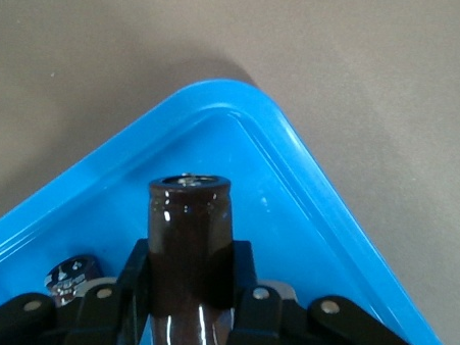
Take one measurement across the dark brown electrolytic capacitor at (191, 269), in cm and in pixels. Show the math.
Physical span ~ 2.9 cm
Edge pixels: (151, 269), (233, 269)
Span in the image = 233 - 151 = 82 px
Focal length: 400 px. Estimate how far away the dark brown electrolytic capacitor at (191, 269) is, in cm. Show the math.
Depth = focal length * physical span / span in the image = 400 * 2.9 / 82 = 14.1 cm
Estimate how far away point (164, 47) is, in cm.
21.3
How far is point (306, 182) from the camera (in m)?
0.199
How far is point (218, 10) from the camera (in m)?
0.206
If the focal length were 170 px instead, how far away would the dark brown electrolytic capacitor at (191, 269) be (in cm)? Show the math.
Depth = focal length * physical span / span in the image = 170 * 2.9 / 82 = 6.0 cm
